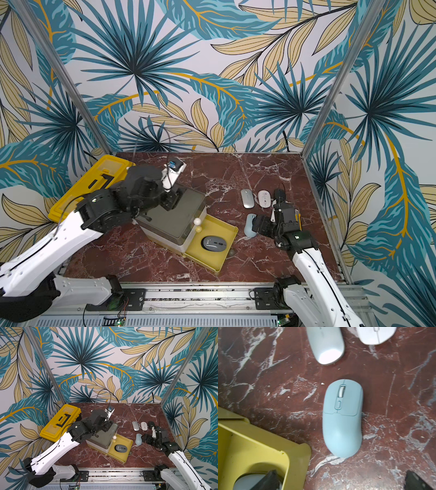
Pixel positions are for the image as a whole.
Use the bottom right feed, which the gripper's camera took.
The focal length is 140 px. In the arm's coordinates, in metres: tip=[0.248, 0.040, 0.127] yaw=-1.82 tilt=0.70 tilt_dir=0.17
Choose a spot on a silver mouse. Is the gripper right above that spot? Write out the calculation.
Silver mouse: pixel (324, 332)
Where the gripper would land: (366, 449)
Gap right in the image ~ -0.059 m
Gap up in the image ~ 0.172 m
Image right, in the arm's axes = (cos(yaw), sin(yaw)) = (cos(-1.82), sin(-1.82)) = (-0.247, -0.969)
Image up, in the arm's axes = (-sin(yaw), cos(yaw)) = (0.969, -0.247)
Move = gap right * image right + gap up * image up = -0.059 * (-0.247, -0.969) + 0.172 * (0.969, -0.247) = (0.181, 0.015) m
New position = tip + move = (0.248, 0.040) + (0.181, 0.015) = (0.429, 0.055) m
Length of the move = sqrt(0.181**2 + 0.015**2) = 0.182 m
Lined up (within 0.02 m)? 0.182 >= 0.02, so no
